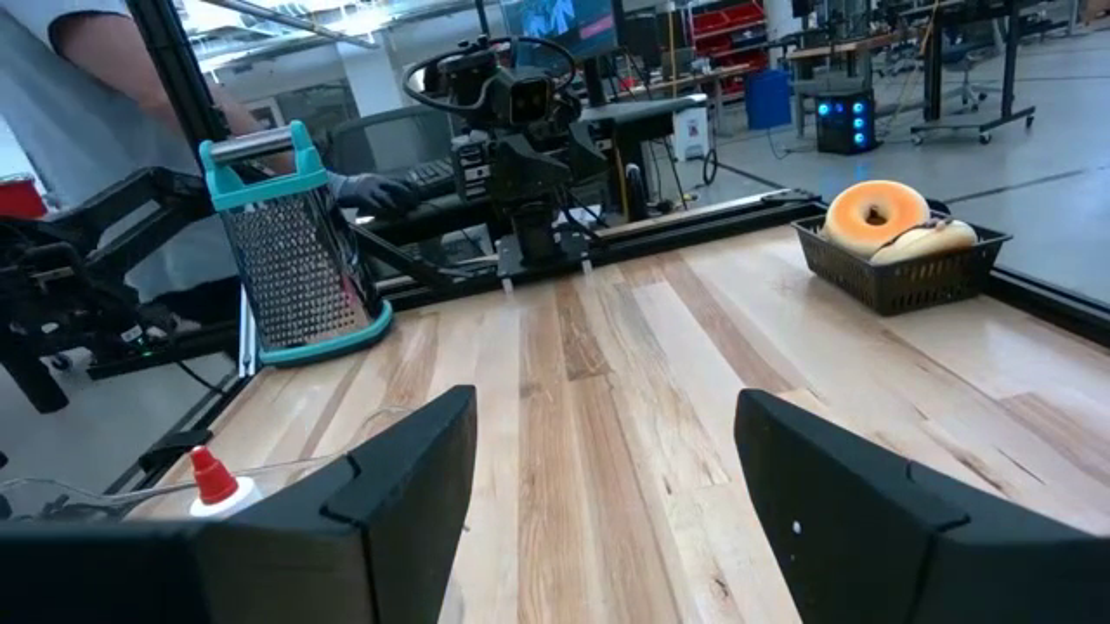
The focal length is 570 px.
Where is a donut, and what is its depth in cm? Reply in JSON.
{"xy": [880, 207], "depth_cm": 50.3}
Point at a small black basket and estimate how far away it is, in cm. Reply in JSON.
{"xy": [911, 285], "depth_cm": 47.0}
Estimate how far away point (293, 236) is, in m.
0.62
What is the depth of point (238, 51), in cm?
431.0
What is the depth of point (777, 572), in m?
0.27
